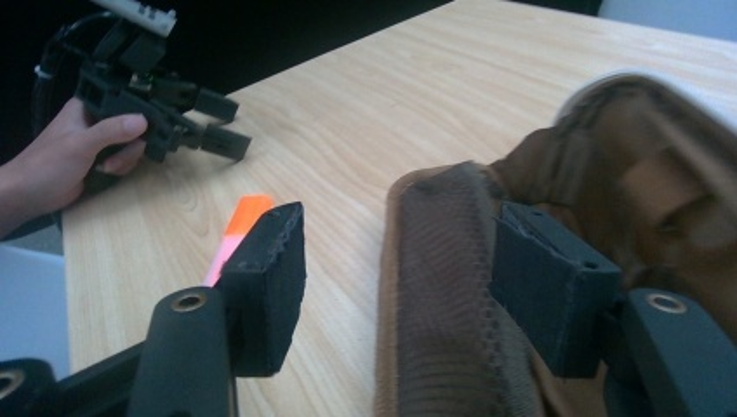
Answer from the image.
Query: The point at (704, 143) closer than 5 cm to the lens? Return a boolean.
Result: False
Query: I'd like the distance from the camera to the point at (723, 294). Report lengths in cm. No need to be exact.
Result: Around 11 cm
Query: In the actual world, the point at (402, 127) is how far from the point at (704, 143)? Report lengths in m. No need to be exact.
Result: Around 0.24 m
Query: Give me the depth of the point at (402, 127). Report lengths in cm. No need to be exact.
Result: Around 35 cm
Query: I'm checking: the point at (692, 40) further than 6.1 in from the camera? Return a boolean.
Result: True
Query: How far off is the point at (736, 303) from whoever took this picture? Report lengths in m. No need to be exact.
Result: Around 0.11 m
